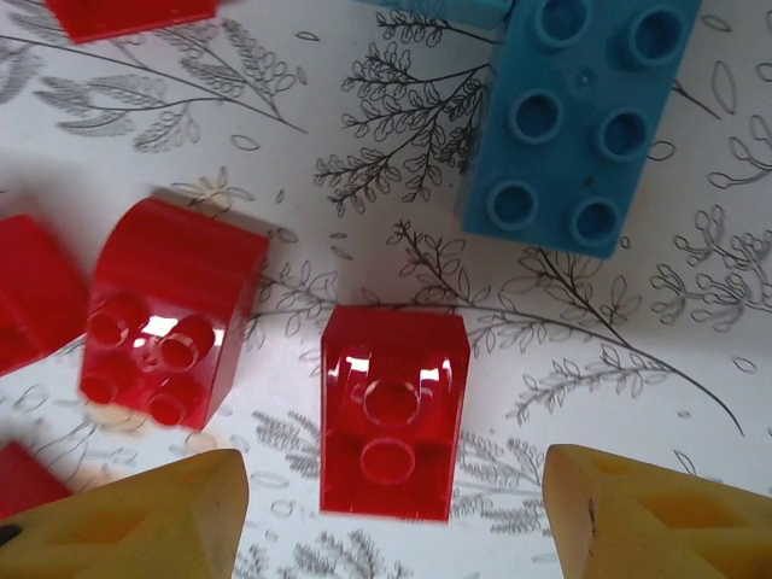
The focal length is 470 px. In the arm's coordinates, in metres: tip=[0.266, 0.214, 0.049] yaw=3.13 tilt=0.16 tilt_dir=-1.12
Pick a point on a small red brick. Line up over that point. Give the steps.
Small red brick: pixel (391, 411)
Where the gripper would land: (398, 429)
Error right in the picture ~ -0.002 m
Error up in the picture ~ 0.005 m
Picture right, in the arm's axes = (cos(yaw), sin(yaw)) = (cos(3.13), sin(3.13)) = (-1.000, 0.012)
Picture up, in the arm's axes = (-sin(yaw), cos(yaw)) = (-0.012, -1.000)
Move = error right * picture right + error up * picture up = -0.002 * (-1.000, 0.012) + 0.005 * (-0.012, -1.000) = (0.002, -0.005) m
Goal = tip + move = (0.266, 0.214) + (0.002, -0.005) = (0.268, 0.209) m
Distance to move = sqrt(0.002**2 + (-0.005)**2) = 0.005 m
Lined up already (within 0.02 m)? 0.005 < 0.02, so yes
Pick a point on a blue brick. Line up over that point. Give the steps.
Blue brick: pixel (575, 116)
Where the gripper would land: (398, 429)
Error right in the picture ~ 0.033 m
Error up in the picture ~ 0.065 m
Picture right, in the arm's axes = (cos(yaw), sin(yaw)) = (cos(3.13), sin(3.13)) = (-1.000, 0.012)
Picture up, in the arm's axes = (-sin(yaw), cos(yaw)) = (-0.012, -1.000)
Move = error right * picture right + error up * picture up = 0.033 * (-1.000, 0.012) + 0.065 * (-0.012, -1.000) = (-0.034, -0.065) m
Goal = tip + move = (0.266, 0.214) + (-0.034, -0.065) = (0.232, 0.149) m
Distance to move = sqrt((-0.034)**2 + (-0.065)**2) = 0.073 m
Lined up already (within 0.02 m)? 0.073 >= 0.02, so no
